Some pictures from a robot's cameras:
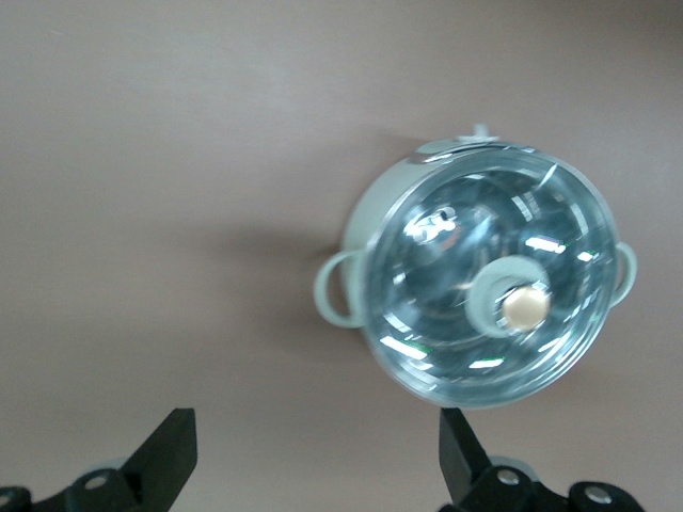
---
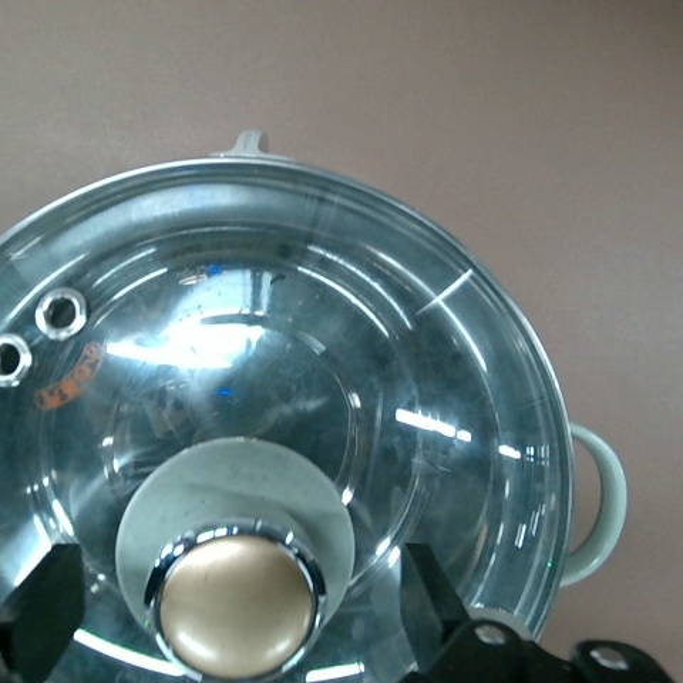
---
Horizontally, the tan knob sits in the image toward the left.
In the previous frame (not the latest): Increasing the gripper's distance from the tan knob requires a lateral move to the left.
